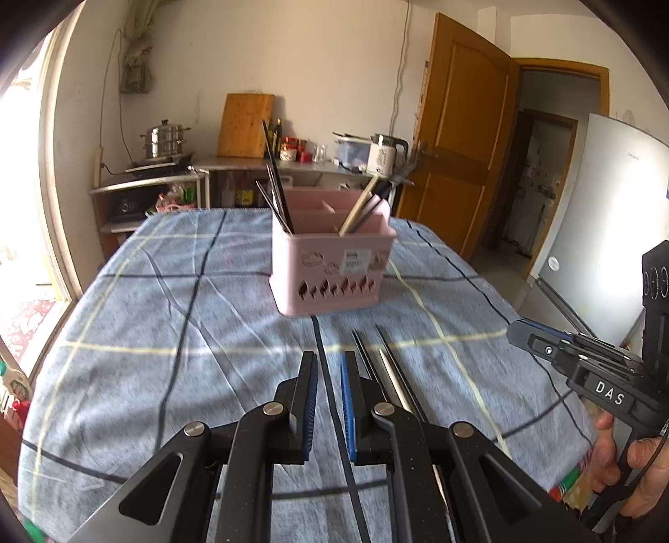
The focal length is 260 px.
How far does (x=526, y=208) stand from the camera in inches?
106.73

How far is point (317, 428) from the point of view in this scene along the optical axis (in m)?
0.21

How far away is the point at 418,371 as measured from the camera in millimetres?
276

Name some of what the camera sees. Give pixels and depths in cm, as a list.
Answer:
- wooden door [464, 146]: 130.5 cm
- cutting board [245, 125]: 127.3 cm
- steamer pot [165, 140]: 99.1 cm
- pink utensil caddy [333, 255]: 29.7 cm
- kettle [387, 155]: 119.6 cm
- blue checked tablecloth [167, 313]: 28.5 cm

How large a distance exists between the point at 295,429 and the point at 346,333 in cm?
24.0

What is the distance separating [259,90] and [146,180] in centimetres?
88.7

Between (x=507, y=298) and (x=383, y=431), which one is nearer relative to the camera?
(x=383, y=431)

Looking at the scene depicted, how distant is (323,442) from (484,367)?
23.1 centimetres

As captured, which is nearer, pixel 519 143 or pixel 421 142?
pixel 421 142

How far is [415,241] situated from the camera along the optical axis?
596 millimetres

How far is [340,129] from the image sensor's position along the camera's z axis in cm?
145.2

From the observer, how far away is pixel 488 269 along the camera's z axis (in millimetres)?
2358

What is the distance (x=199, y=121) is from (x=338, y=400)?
1.76 meters

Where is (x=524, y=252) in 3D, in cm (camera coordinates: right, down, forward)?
(292.1, -59.9, 304.3)

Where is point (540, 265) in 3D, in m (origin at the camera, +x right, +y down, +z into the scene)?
(2.307, -0.303, 2.125)

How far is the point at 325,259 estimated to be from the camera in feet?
0.97

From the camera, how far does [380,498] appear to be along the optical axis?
15.7 cm

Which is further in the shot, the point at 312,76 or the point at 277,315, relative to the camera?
the point at 312,76
